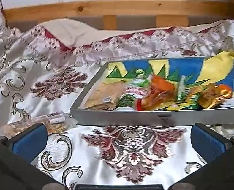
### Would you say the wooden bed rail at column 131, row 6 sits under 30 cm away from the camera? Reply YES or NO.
NO

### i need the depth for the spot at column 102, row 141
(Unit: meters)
Looks like 0.375 m.

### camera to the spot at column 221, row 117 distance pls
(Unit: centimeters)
35.9 cm from the camera.

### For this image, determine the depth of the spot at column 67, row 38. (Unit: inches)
The spot at column 67, row 38 sits about 29.0 in away.

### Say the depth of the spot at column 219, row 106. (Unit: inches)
15.2 in or so.

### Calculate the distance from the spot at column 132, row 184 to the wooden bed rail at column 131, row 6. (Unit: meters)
It comes to 0.626 m.

